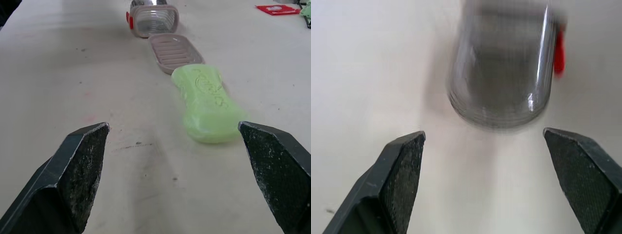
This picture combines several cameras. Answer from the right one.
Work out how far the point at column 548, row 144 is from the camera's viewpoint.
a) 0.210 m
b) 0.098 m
b)
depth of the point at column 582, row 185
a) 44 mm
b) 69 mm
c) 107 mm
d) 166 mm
b)
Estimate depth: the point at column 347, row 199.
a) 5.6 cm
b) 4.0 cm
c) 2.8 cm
a)
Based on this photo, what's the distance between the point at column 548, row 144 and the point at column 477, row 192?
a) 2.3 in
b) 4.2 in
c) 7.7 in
a)
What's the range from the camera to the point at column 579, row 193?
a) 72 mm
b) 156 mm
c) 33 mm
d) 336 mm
a)
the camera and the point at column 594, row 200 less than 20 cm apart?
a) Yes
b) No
a)
